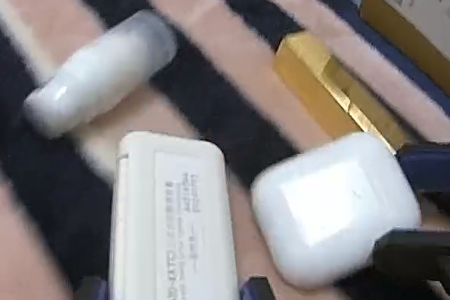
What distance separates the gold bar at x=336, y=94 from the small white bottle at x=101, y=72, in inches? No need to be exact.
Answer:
about 4 in
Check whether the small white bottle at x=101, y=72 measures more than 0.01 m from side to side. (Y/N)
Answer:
Y
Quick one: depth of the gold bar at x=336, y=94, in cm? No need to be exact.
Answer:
about 18 cm
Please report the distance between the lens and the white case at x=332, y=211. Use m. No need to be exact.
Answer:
about 0.14 m
